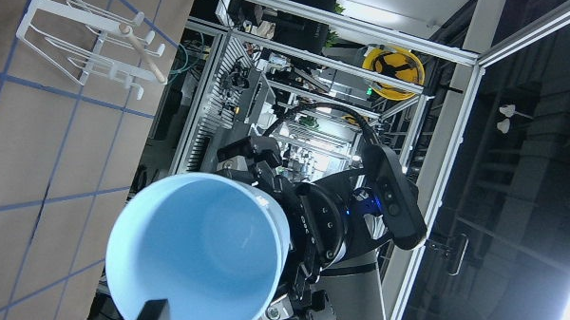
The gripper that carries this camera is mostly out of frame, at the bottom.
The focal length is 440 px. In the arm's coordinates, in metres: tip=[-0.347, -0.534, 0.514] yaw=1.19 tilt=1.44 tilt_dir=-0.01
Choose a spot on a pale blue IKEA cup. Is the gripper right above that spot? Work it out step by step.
Pale blue IKEA cup: pixel (199, 240)
Spot straight below the gripper: left of the picture
Error right in the picture ≈ 0.011 m
Error up in the picture ≈ -0.105 m
Picture right, in the arm's axes = (cos(yaw), sin(yaw)) = (cos(1.19), sin(1.19)) = (0.372, 0.928)
Picture up, in the arm's axes = (-sin(yaw), cos(yaw)) = (-0.928, 0.372)
Move = error right × picture right + error up × picture up = 0.011 × (0.372, 0.928) + (-0.105) × (-0.928, 0.372) = (0.102, -0.029) m
New position = tip + move = (-0.347, -0.534) + (0.102, -0.029) = (-0.245, -0.563) m
Length of the move = √(0.102² + (-0.029)²) = 0.106 m
Lined up (within 0.02 m)? 0.106 ≥ 0.02, so no
